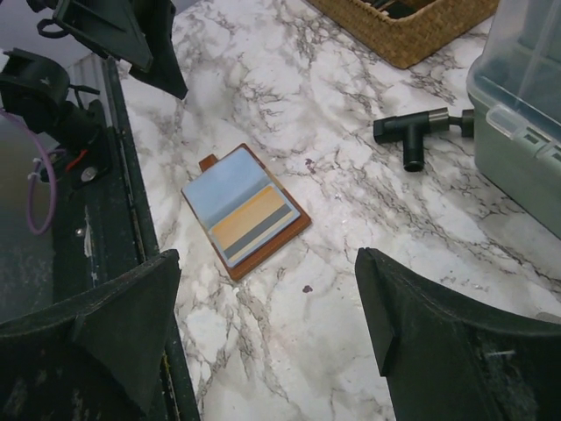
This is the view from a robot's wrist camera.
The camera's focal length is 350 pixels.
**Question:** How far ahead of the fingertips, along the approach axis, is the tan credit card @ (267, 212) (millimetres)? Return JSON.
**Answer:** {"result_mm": 164}

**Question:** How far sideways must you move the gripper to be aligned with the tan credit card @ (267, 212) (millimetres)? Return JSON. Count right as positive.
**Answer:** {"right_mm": -10}

